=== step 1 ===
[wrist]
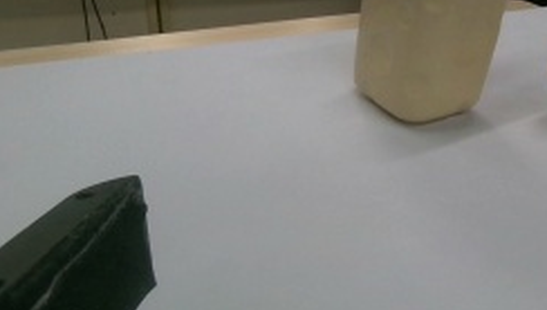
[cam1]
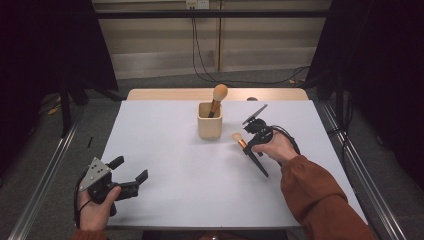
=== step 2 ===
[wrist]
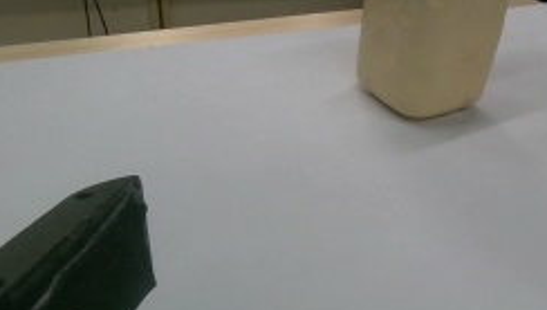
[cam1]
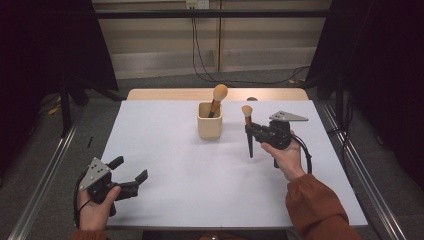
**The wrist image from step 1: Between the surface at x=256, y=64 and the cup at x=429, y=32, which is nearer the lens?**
The cup at x=429, y=32 is closest.

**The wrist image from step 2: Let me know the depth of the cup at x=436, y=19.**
I'd estimate 29.8 centimetres.

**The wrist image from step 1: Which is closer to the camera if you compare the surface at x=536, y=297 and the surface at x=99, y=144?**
Should be the surface at x=536, y=297.

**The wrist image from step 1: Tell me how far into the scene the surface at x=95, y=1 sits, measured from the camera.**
I'd say 139.9 centimetres.

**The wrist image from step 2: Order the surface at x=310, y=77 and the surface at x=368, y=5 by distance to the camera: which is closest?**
Pretty sure it's the surface at x=368, y=5.

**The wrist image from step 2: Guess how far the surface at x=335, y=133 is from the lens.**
I'd say 33.0 centimetres.

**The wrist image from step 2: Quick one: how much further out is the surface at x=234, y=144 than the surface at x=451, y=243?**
7.3 centimetres farther.

